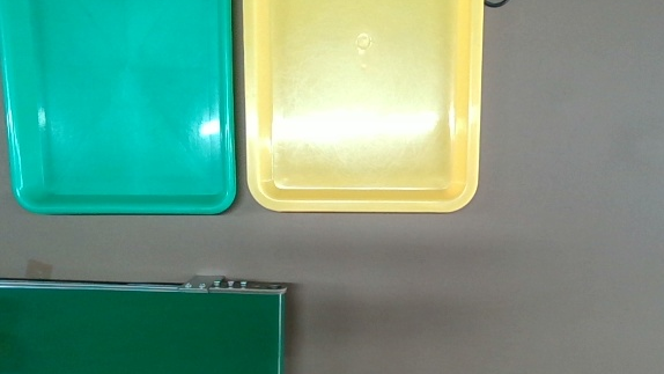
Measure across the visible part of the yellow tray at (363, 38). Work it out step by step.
Physical size ≈ 26.2 cm
Edges: (245, 80), (479, 80)
Size in the image = 479 − 245 = 234 px
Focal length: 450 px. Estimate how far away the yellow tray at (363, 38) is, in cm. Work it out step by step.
Distance from the camera = focal length × physical size / size in the image = 450 × 26.2 / 234 = 50.4 cm
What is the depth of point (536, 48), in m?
0.526
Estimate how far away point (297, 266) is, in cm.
54.7
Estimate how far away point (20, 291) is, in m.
0.470
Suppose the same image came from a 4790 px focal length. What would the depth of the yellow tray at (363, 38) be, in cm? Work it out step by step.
Distance from the camera = focal length × physical size / size in the image = 4790 × 26.2 / 234 = 536.3 cm
